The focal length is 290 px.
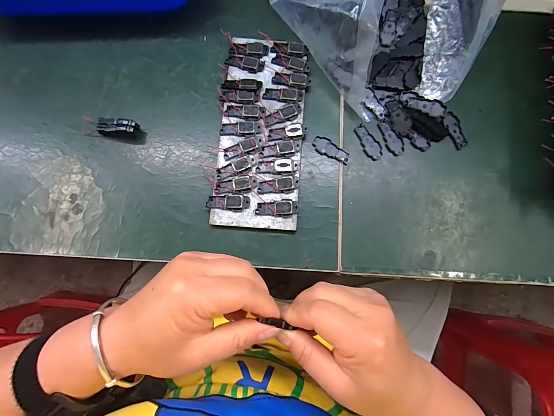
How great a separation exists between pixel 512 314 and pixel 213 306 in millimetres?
1208

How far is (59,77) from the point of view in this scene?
0.973 ft

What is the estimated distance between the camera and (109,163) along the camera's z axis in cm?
27.8

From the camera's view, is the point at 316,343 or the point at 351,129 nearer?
the point at 316,343

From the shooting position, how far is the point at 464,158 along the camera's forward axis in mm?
291

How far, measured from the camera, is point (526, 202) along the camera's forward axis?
11.34 inches

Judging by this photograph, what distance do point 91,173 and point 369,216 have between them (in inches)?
10.49

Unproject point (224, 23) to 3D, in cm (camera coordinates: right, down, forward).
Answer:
(-5.7, -20.2, 32.0)

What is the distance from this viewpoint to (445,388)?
0.21 m

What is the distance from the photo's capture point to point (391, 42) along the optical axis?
315 millimetres

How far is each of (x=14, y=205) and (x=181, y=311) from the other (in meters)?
0.22

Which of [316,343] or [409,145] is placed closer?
[316,343]

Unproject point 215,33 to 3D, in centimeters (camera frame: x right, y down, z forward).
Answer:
(-6.6, -18.9, 31.5)

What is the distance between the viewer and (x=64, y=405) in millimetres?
198

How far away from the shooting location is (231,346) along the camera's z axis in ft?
0.62

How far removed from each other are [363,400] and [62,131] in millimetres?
346

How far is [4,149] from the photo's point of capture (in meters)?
0.28

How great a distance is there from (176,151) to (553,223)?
370 mm

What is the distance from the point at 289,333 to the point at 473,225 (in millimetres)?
202

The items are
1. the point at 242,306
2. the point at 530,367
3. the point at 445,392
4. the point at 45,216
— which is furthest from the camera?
the point at 530,367

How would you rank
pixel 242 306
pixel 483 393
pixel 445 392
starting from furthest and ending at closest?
pixel 483 393 > pixel 445 392 > pixel 242 306

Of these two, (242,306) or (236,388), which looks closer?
(242,306)

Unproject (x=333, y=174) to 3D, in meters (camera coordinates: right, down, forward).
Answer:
(0.055, -0.033, 0.284)
